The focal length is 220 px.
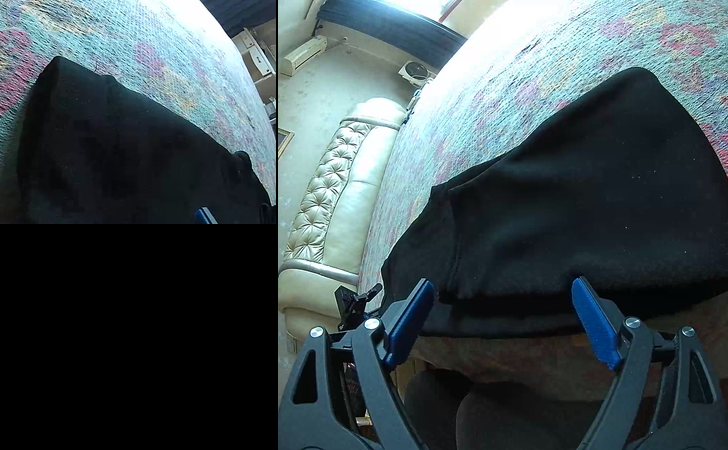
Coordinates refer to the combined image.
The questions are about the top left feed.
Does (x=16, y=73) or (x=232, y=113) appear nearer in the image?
(x=16, y=73)

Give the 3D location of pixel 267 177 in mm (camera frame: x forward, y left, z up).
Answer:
(498, -341, -155)

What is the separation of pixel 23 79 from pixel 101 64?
0.085 meters

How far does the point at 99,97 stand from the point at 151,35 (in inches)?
8.99

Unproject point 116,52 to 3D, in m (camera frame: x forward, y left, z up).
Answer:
(0.239, 0.023, 0.065)

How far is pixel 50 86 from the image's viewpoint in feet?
0.402

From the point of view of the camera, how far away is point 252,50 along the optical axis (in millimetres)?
2394

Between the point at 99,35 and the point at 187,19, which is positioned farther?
the point at 187,19

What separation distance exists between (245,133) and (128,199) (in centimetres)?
43.0

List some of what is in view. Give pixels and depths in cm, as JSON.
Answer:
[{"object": "folded black pants", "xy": [125, 165], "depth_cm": 14.5}]

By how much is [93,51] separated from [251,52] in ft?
8.741

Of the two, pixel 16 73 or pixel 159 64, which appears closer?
pixel 16 73

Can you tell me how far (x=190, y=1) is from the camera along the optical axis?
98.1 centimetres

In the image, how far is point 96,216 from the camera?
0.364 feet

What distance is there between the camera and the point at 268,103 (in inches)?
87.76

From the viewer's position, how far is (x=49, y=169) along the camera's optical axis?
10.1 centimetres

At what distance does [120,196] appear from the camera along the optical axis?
0.132 m

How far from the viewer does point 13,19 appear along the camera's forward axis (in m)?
0.158
